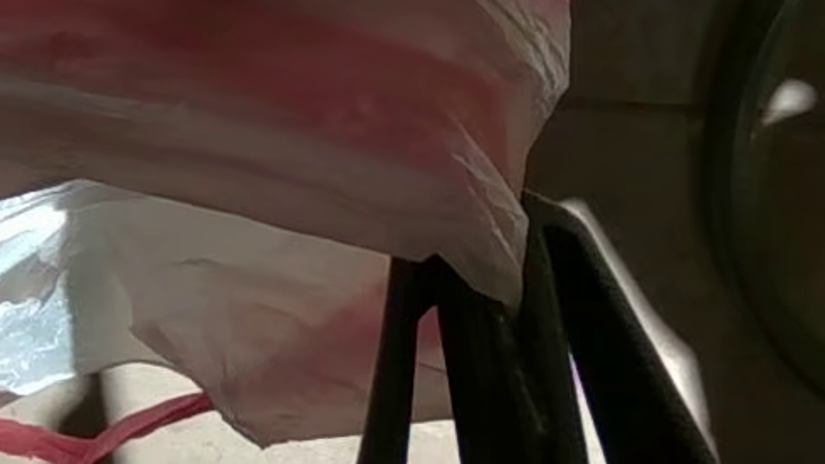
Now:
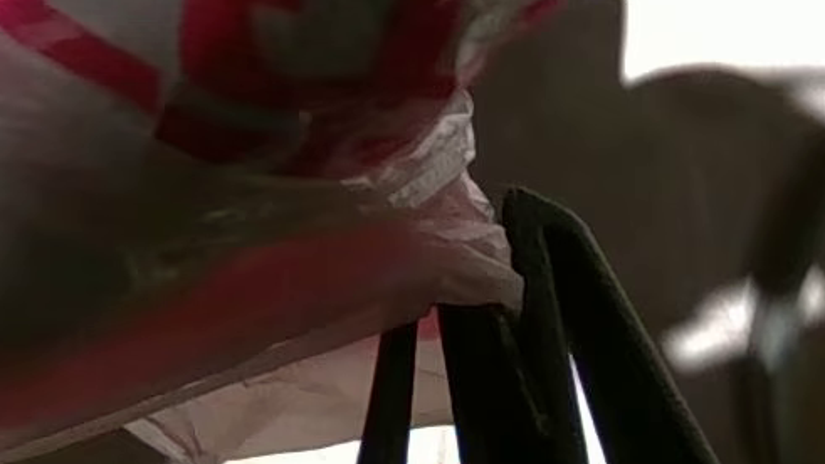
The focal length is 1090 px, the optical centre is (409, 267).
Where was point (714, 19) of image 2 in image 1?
out of view
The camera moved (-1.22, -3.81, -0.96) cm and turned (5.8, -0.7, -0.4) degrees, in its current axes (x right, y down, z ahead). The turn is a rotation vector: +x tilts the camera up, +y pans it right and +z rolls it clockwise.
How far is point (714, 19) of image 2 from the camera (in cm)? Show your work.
Same point in image 1: out of view, so can't triangulate
Depth by eye ~ 36.1 cm
